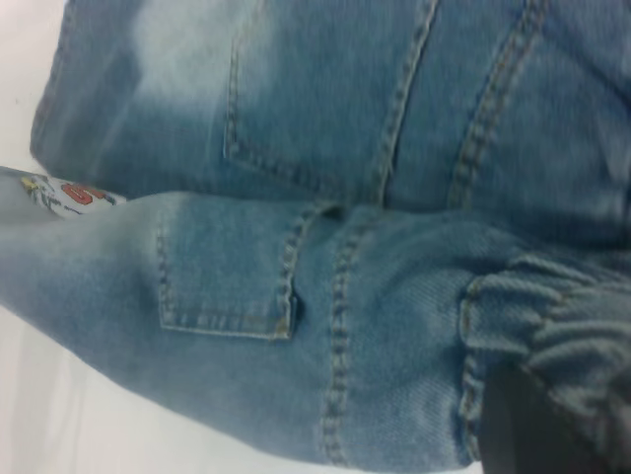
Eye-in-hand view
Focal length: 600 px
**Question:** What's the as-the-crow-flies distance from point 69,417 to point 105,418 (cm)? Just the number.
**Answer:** 5.2

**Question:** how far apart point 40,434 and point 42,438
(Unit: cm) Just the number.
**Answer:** 0.6

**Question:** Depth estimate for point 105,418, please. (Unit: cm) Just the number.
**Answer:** 43.5

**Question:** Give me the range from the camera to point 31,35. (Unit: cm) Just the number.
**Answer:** 55.1

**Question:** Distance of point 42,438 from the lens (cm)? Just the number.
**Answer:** 49.5

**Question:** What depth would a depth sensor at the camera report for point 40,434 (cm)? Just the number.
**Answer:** 49.9

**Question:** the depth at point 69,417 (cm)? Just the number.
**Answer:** 46.9

